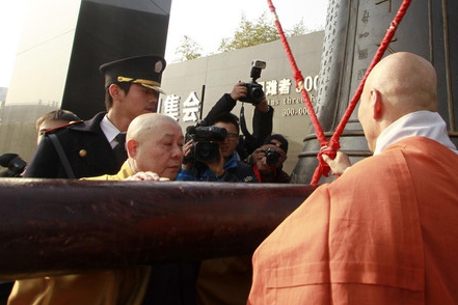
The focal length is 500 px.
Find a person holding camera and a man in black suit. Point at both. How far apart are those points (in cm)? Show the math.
Person holding camera: pixel (259, 110), depth ≈ 336.6 cm
Man in black suit: pixel (104, 127), depth ≈ 216.0 cm
Gap across the image ≈ 62.0 cm
Depth gap = 336.6 - 216.0 = 120.6 cm
Distance = √(gap across the image² + depth gap²) = √(62.0² + 120.6²) = 135.6 cm
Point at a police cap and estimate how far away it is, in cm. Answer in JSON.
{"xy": [135, 71], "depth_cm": 236.4}
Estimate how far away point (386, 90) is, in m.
1.272
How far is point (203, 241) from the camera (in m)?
0.953
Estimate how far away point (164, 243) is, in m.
0.917
